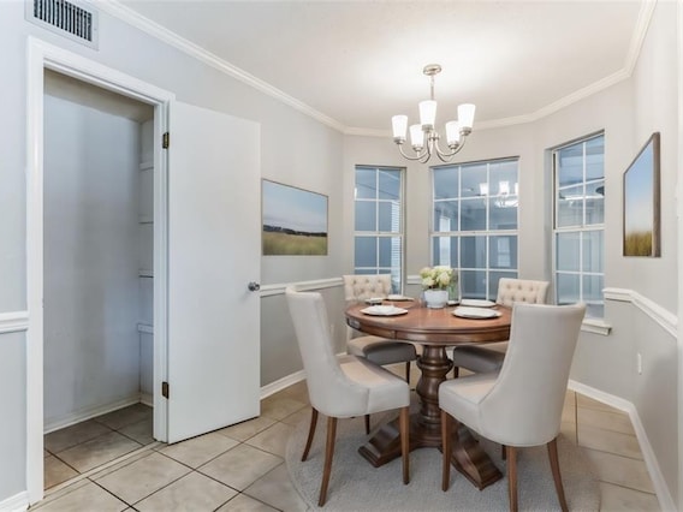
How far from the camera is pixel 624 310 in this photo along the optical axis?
2851 mm

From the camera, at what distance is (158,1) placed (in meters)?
2.01

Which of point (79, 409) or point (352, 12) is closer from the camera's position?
point (352, 12)

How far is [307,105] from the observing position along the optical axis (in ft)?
11.3

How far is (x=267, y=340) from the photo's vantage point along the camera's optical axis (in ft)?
10.2

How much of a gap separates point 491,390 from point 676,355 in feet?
2.57

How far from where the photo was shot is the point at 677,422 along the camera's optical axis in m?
1.59

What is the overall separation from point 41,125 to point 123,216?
116cm

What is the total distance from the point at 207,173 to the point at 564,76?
276 cm

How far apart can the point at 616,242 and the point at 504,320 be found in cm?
160

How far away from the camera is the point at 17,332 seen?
167cm

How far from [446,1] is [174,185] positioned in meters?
1.86

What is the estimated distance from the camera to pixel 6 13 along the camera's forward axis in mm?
1631

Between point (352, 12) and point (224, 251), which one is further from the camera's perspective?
point (224, 251)

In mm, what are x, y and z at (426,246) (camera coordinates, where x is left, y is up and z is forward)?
(-970, 103, 4336)

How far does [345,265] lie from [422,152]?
1484 millimetres

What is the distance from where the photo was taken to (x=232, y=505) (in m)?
1.71

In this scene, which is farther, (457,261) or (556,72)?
(457,261)

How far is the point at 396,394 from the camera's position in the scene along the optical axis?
1.89 metres

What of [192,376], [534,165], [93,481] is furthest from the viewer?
[534,165]

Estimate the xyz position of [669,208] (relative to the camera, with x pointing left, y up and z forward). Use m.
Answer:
(-1.47, 0.21, 1.73)

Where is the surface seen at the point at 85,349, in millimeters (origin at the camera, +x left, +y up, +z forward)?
(1829, -667, 2624)

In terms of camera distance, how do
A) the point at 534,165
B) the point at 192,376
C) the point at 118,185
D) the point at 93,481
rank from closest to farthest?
the point at 93,481 → the point at 192,376 → the point at 118,185 → the point at 534,165
